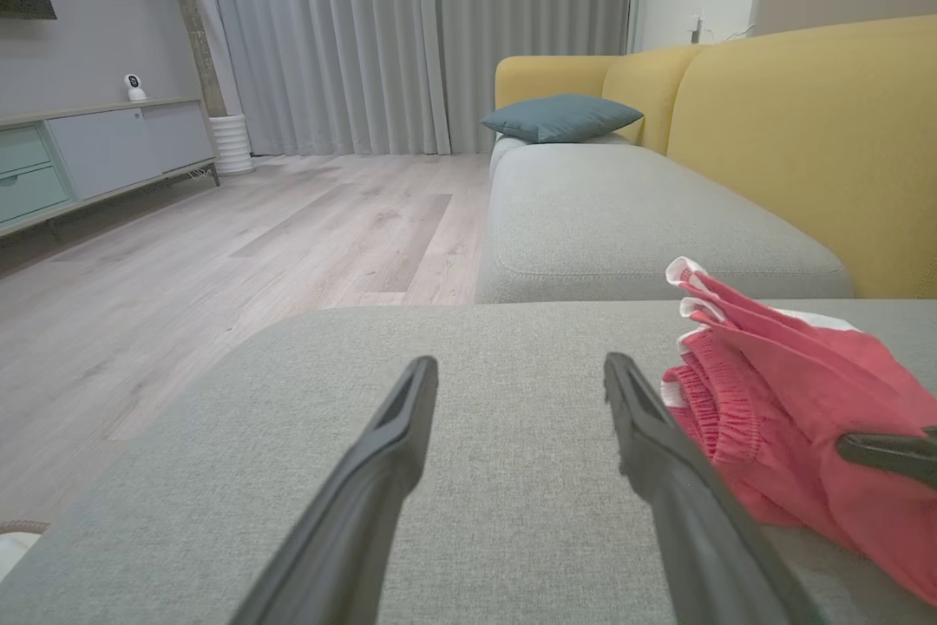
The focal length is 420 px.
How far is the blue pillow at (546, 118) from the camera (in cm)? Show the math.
Physical size ≈ 65.4 cm
Endpoints: (481, 120), (643, 116)
Size in the image = √((643 - 481)² + (120 - 116)²) = 162 px
Depth = focal length × physical size / size in the image = 420 × 65.4 / 162 = 169.6 cm
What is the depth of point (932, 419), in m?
0.164
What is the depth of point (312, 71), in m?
3.192
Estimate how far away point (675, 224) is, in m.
0.676
